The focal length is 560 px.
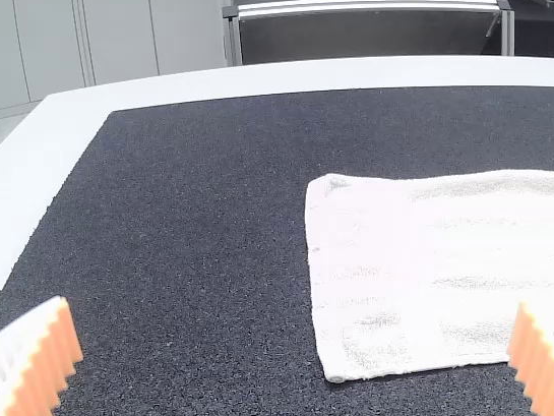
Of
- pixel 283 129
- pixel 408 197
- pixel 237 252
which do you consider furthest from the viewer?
pixel 283 129

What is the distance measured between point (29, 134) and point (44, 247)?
9.39 inches

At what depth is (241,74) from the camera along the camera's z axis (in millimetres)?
723

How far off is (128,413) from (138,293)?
10.0cm

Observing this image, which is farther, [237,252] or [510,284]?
[237,252]

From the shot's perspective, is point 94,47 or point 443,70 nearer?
point 443,70

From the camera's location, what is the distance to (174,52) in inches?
112.96

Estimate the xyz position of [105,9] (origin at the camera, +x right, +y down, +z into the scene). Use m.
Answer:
(-0.961, -1.103, 2.778)

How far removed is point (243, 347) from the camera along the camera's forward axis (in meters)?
0.334

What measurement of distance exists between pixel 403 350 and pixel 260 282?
110 mm

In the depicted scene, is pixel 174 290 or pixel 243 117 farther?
pixel 243 117

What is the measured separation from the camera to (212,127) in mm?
578

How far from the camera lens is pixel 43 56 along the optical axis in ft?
9.513

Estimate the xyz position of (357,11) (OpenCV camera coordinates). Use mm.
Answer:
(152, -381, 1015)

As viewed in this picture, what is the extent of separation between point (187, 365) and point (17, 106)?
322.3 centimetres

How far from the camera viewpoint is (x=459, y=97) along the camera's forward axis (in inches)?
26.45

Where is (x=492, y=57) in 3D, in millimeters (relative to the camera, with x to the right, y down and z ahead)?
(352, -251, 832)

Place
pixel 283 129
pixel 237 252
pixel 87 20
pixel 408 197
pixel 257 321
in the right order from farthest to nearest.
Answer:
pixel 87 20, pixel 283 129, pixel 408 197, pixel 237 252, pixel 257 321

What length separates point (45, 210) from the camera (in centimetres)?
45.9

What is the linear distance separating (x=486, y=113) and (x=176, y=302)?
45.5cm

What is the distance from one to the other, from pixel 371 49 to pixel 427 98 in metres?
0.449

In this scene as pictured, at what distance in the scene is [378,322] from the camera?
1.129 ft

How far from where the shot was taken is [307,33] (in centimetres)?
105.4
